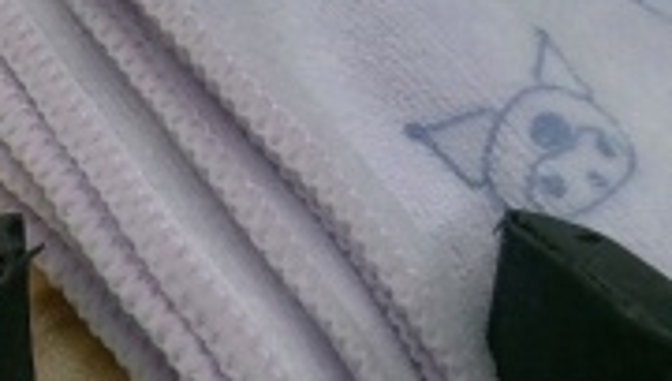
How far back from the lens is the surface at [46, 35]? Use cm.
About 9.1 centimeters.

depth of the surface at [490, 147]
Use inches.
About 4.0 inches.

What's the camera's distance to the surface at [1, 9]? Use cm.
About 9.0 centimeters.

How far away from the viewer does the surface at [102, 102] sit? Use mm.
About 90 millimeters.

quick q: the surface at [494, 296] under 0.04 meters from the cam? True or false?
False.

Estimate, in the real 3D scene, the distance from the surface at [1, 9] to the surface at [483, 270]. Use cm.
About 6.3 centimeters.

